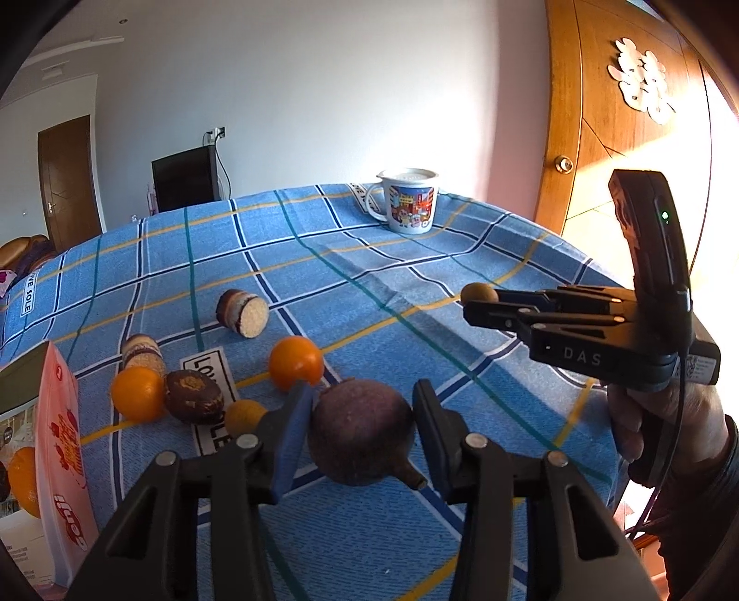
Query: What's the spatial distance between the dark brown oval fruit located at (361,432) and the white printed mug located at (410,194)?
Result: 0.378 m
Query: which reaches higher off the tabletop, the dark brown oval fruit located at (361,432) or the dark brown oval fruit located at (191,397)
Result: the dark brown oval fruit located at (361,432)
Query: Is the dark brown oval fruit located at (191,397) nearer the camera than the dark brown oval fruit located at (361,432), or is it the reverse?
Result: the dark brown oval fruit located at (361,432)
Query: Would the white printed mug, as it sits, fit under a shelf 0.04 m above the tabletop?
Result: no
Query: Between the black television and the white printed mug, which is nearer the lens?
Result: the white printed mug
